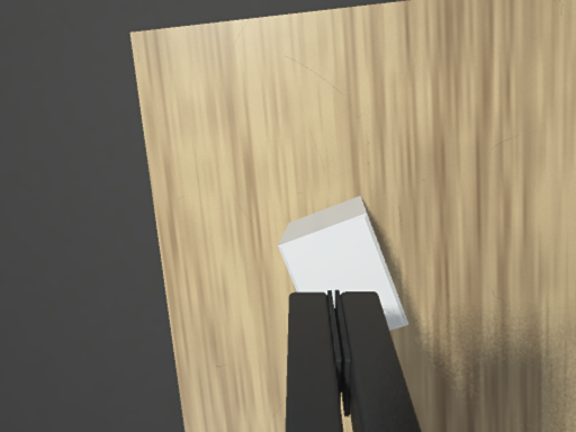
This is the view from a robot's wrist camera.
Input: Estimate the distance from the camera to the block at (x=340, y=257). Roughly is fine.
Output: 0.19 metres.
Input: Which sits in front relative to the camera, the spot at pixel (x=306, y=171) or the spot at pixel (x=66, y=394)?
Output: The spot at pixel (x=306, y=171).
Input: Could you estimate how far the spot at pixel (x=36, y=128) is from the camera? Roughly is fine.
Output: 0.24 metres.
Input: what depth is the spot at pixel (x=458, y=349) at
Roughly is fine.
Output: 0.24 metres.
Input: What is the Euclidean distance between the spot at pixel (x=36, y=128) and the block at (x=340, y=257)? Roughly is fine.
Output: 0.16 metres.
Input: Tell me the distance from the viewpoint to the spot at pixel (x=177, y=178). Roughly is fine.
Output: 0.24 metres.
